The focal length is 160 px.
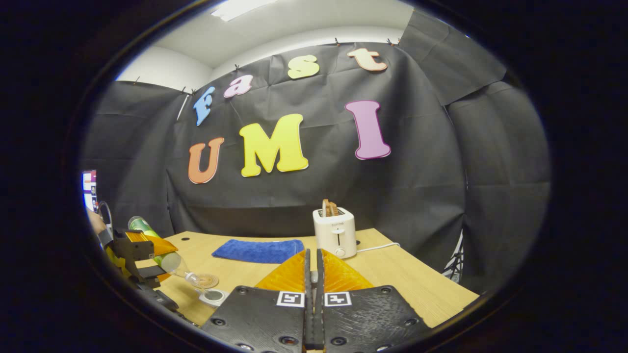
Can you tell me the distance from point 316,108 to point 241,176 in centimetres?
52.6

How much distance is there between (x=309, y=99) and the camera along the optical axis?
2.227 feet

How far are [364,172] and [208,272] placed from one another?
719 millimetres

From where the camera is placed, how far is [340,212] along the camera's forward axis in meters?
0.576

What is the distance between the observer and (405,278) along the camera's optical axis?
0.285 m

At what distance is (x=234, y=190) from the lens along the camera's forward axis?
29.80 inches

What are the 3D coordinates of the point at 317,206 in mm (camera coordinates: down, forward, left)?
(73, 698, -23)

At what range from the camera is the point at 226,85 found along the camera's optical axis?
757mm

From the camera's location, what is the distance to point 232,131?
75.3 cm

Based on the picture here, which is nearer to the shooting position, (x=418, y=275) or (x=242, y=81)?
(x=418, y=275)

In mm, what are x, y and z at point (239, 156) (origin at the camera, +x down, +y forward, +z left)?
(-202, 759, 375)

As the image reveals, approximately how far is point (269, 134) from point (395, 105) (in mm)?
611

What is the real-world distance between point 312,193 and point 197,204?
2.357 feet

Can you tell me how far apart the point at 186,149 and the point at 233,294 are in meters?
1.178

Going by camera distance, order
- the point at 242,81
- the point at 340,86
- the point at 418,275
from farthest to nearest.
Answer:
the point at 242,81, the point at 340,86, the point at 418,275

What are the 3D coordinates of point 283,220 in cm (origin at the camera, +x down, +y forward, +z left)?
(15.7, 73.6, 13.3)

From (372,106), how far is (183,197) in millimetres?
1243

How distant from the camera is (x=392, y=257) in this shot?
0.413 metres

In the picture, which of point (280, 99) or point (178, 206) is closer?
point (280, 99)

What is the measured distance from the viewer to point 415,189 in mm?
564

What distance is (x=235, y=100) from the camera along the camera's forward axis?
0.744m

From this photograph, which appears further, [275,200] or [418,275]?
[275,200]

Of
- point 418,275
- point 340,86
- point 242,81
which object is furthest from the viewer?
point 242,81
